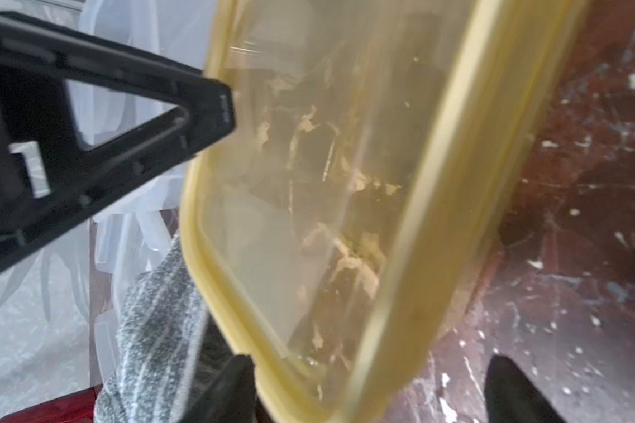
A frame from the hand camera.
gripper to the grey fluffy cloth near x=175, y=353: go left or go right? left
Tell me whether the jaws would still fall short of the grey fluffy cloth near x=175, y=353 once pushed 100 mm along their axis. no
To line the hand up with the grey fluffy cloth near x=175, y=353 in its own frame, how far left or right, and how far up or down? left 99 mm and down 84 mm
